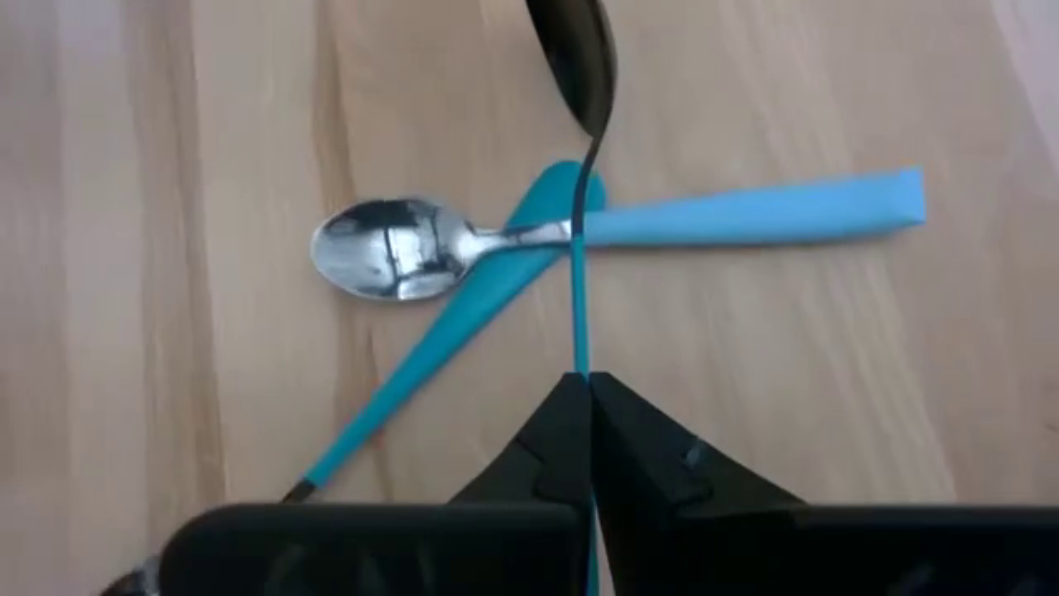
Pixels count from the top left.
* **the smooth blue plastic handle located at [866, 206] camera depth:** 13 centimeters
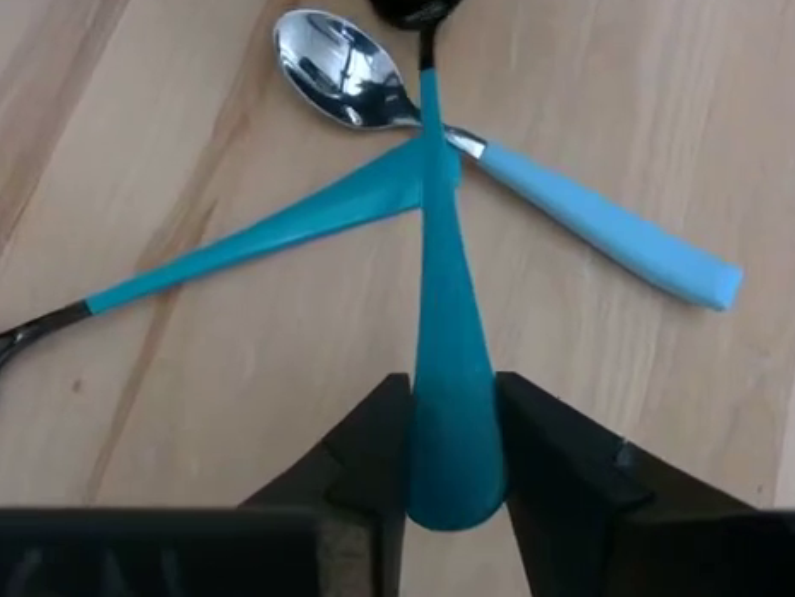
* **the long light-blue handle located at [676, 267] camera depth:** 17 centimeters
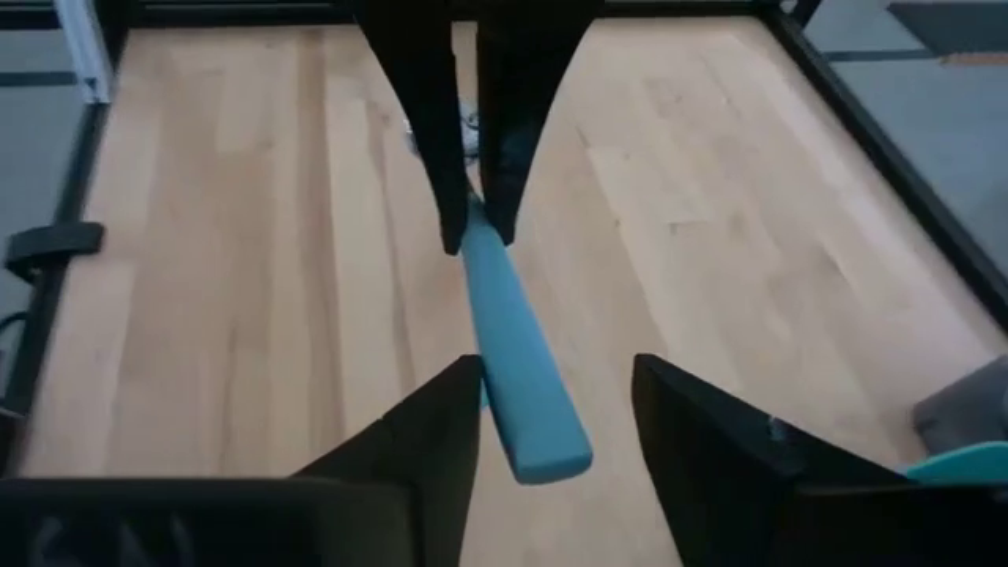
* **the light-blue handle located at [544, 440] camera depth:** 9 centimeters
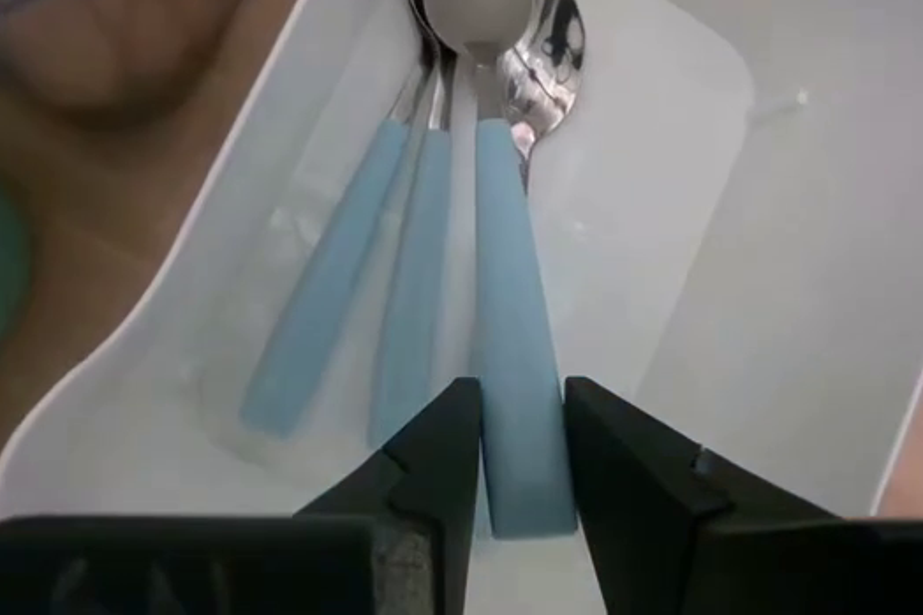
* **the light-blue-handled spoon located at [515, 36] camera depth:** 15 centimeters
